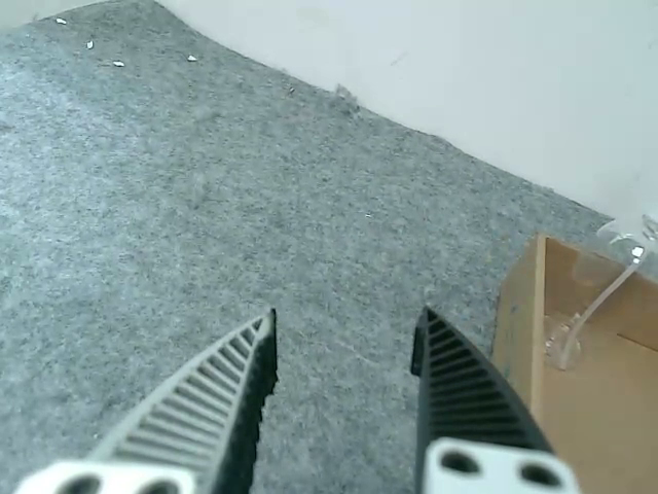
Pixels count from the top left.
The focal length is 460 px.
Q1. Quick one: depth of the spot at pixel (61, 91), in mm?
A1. 369

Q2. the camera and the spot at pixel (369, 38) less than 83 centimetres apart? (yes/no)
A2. yes

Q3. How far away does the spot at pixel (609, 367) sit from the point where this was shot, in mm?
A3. 286

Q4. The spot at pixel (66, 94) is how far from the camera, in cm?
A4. 36.8

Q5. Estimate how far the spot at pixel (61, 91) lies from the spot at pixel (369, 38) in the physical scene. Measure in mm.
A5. 259

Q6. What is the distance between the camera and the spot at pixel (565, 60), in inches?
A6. 14.1

